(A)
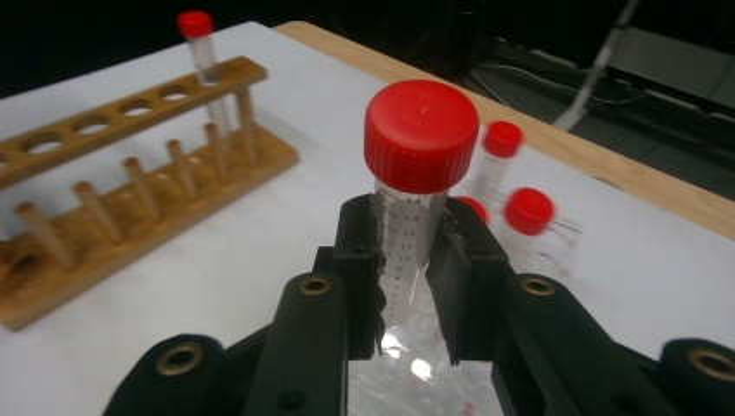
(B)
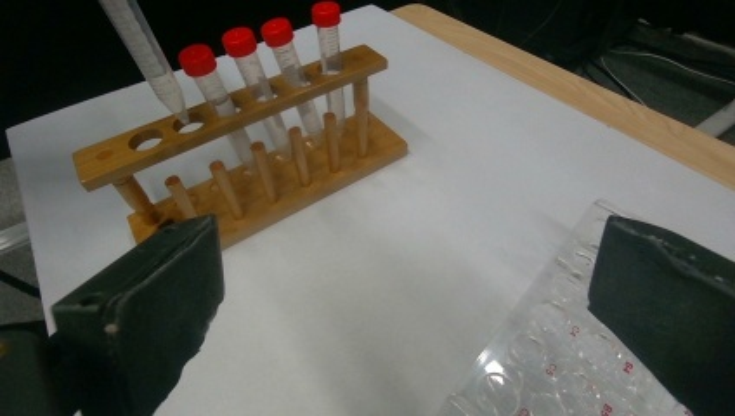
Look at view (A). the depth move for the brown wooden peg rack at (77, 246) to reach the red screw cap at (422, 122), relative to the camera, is closer
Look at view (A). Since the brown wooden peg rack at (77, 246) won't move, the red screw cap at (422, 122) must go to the left in the image to meet it.
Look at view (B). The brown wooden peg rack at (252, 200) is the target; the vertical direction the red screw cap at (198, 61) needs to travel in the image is down.
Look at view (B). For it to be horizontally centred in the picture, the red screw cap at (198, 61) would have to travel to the right.
